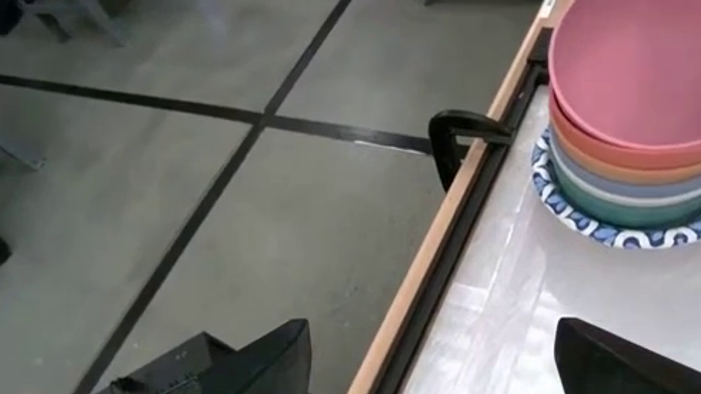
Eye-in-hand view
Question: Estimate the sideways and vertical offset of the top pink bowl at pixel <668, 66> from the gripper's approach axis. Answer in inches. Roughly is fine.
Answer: Right 7 in, up 3 in

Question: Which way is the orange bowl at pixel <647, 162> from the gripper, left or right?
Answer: Right

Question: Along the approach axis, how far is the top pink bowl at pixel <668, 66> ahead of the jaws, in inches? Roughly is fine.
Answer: 10 in

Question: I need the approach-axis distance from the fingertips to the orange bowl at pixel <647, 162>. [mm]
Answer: 220 mm

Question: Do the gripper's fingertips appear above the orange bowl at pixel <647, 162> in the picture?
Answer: No

